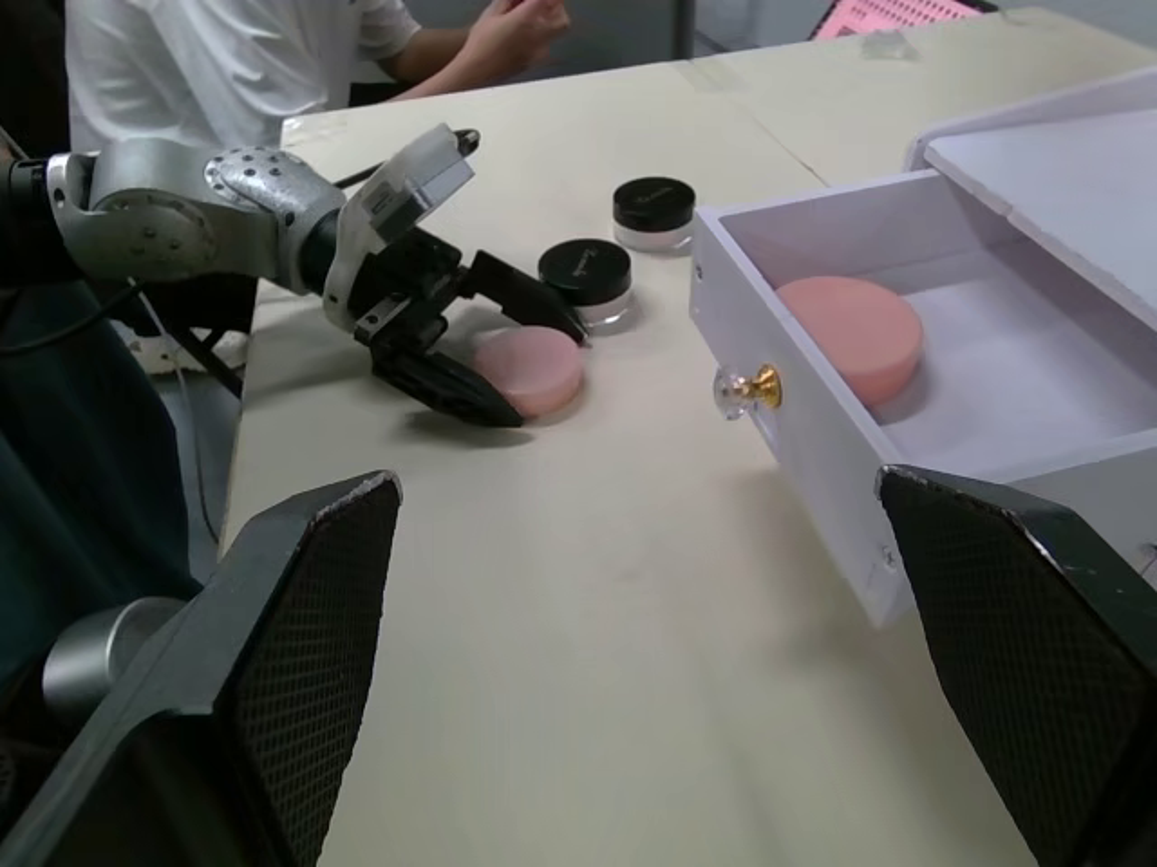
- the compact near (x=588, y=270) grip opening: 0.046 meters
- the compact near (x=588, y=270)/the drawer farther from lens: the compact
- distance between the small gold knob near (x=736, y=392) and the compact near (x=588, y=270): 0.197 meters
